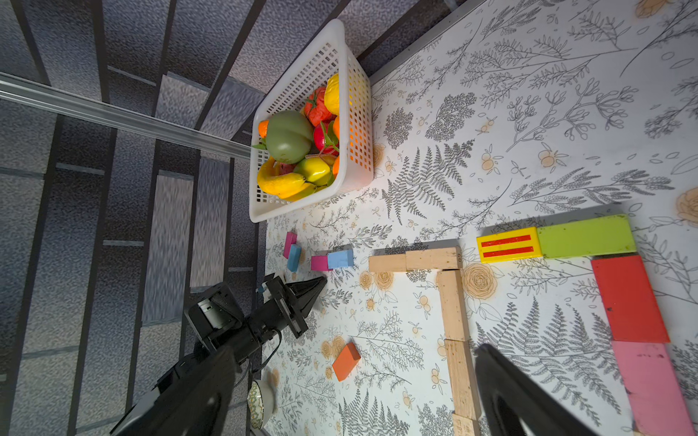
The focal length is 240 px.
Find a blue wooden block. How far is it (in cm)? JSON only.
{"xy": [294, 255], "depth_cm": 59.3}
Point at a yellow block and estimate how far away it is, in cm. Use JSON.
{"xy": [510, 246], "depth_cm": 25.9}
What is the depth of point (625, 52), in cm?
21.8
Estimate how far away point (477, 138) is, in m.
0.309
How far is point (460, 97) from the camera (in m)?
0.330
